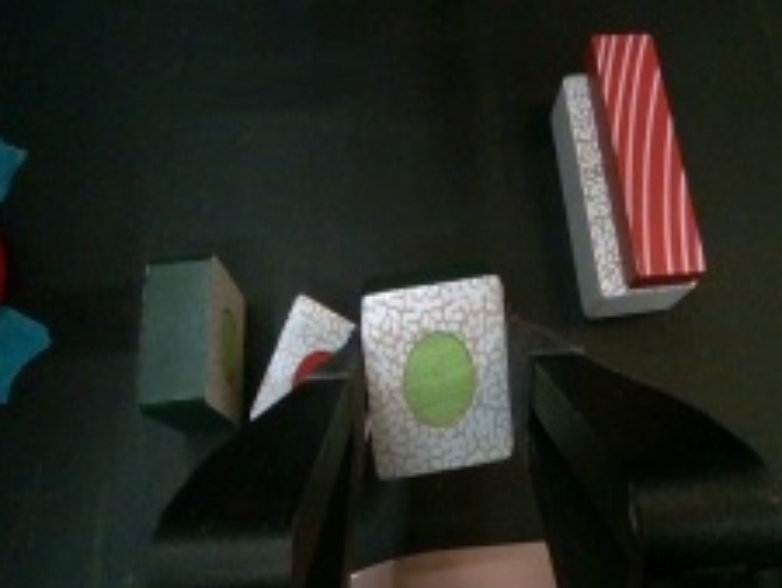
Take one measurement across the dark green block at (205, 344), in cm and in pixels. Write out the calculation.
Physical size ≈ 3.3 cm
Edge pixels: (142, 342), (242, 346)
Apparent size = √((242 - 142)² + (346 - 342)²) = 100 px
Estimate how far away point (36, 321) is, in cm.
19.7
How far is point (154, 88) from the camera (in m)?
0.223
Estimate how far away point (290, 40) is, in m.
0.232
